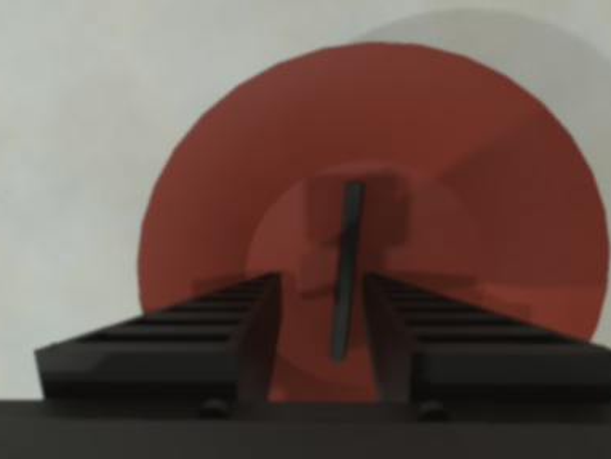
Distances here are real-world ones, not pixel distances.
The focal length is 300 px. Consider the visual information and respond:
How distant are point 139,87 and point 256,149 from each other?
4.9cm

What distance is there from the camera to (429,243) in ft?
0.364

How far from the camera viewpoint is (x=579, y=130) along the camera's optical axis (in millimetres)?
101

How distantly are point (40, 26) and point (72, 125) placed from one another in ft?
0.110

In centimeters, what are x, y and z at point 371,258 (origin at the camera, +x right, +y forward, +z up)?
(2.6, 11.4, -1.0)

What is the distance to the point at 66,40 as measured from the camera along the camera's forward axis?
0.100 m

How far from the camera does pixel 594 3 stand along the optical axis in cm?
8.9

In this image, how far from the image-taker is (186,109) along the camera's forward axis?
0.105m

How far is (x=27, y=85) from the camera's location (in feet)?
0.345

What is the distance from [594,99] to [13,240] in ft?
0.734

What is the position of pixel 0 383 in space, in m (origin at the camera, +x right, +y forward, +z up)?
(-0.132, 0.142, -0.065)

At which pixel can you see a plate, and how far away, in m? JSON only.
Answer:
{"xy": [429, 202], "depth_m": 0.107}

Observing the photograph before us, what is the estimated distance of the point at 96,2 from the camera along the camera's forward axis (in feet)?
0.316

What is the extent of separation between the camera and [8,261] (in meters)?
0.125
